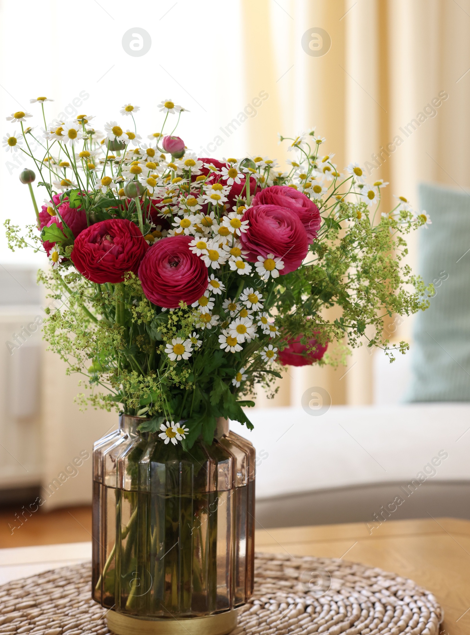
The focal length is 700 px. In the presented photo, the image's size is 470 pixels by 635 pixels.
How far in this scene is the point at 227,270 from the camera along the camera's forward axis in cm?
59

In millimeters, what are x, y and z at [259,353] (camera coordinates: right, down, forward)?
(23, 34, 658)

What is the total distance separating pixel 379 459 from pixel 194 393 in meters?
0.78

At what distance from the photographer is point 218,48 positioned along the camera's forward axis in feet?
7.79

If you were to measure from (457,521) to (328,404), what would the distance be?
4.80 ft

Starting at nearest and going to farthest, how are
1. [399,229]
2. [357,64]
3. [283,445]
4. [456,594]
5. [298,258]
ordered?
[298,258]
[399,229]
[456,594]
[283,445]
[357,64]

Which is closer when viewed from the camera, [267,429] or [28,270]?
[267,429]

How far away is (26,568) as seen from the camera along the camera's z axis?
0.88m

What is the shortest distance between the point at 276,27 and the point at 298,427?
1.52 meters

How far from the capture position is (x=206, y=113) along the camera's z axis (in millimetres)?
2386

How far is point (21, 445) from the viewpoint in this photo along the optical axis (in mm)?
2374

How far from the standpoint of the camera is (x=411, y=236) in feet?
8.28

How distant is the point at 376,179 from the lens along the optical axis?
2.63m

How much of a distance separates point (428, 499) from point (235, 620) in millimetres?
687

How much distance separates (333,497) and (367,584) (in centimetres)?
43

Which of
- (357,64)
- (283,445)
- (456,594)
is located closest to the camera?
(456,594)

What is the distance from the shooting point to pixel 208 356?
0.61 m

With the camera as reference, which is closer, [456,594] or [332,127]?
[456,594]

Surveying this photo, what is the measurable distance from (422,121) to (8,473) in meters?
1.87

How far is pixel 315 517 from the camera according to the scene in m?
1.24

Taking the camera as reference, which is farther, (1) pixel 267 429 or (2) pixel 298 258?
(1) pixel 267 429

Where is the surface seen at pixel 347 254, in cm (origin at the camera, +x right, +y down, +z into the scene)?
(11, -6, 66)

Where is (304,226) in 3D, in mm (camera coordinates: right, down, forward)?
(58, -76, 588)
